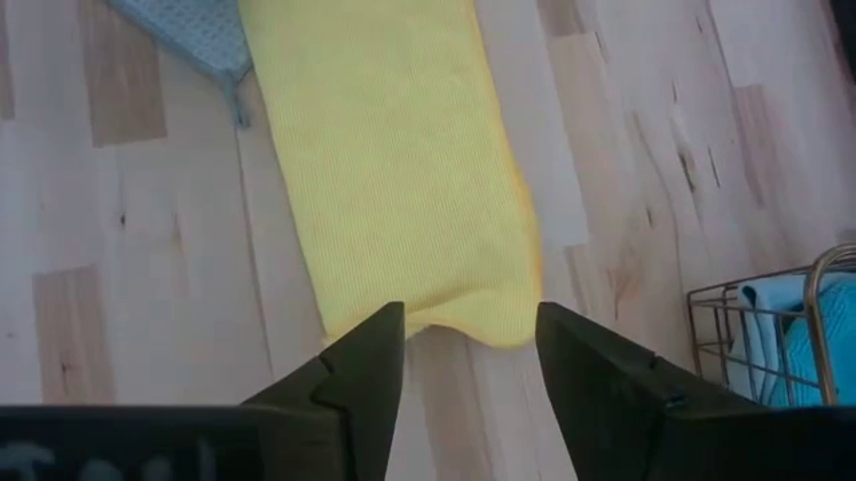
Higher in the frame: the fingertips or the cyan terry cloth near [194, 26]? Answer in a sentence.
The cyan terry cloth near [194, 26] is higher in the frame.
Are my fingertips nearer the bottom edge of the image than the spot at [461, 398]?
No.
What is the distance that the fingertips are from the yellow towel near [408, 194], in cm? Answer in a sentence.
The distance separating the yellow towel near [408, 194] from the fingertips is 18 cm.
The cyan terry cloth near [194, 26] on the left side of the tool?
Yes
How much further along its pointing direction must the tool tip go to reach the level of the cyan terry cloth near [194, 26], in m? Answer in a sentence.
Counting only the direction the gripper points, the cyan terry cloth near [194, 26] is ahead of the jaw tips by 0.22 m.
